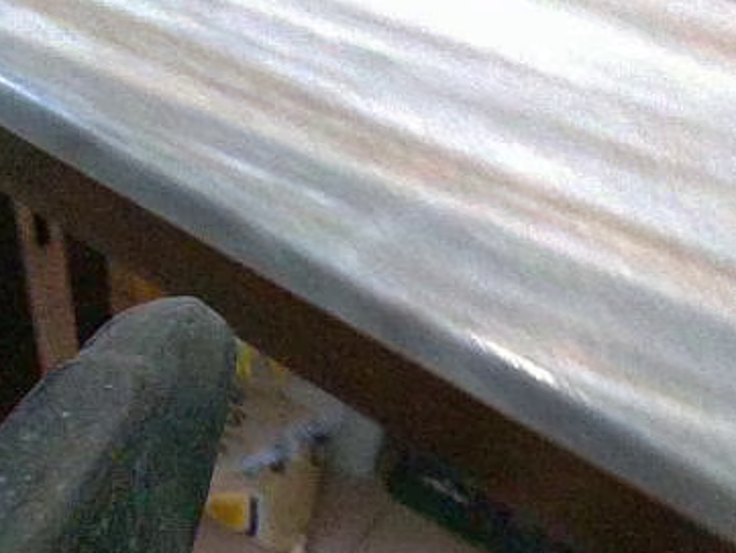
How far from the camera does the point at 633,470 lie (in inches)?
7.22

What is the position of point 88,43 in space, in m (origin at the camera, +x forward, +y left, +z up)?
(0.279, 0.089, 0.075)

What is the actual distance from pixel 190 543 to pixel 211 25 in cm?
25.0

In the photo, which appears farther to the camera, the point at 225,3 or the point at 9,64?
the point at 225,3

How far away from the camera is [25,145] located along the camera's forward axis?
306 millimetres

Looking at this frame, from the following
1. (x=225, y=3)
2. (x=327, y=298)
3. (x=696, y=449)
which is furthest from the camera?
(x=225, y=3)

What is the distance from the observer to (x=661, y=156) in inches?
10.78

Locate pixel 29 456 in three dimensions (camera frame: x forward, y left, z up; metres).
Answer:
(0.067, 0.026, -0.014)

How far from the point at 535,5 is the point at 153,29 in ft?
0.57

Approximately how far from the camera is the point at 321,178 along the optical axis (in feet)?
0.78

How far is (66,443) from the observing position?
6.8 cm

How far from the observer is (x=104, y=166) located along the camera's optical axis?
0.24 metres

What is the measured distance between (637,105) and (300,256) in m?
0.16

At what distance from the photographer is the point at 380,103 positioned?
27.5 cm

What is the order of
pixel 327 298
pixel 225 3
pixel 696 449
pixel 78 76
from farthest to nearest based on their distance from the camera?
pixel 225 3, pixel 78 76, pixel 327 298, pixel 696 449

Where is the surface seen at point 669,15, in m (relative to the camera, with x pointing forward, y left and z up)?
(0.394, -0.148, 0.127)

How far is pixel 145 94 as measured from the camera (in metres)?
0.26

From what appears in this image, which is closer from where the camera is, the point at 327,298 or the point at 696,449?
the point at 696,449

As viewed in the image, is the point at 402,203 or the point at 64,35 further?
the point at 64,35

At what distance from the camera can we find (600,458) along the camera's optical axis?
18.8cm

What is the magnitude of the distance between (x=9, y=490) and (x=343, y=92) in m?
0.23

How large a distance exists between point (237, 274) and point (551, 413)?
10.7 cm

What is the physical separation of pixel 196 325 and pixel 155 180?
0.15 m
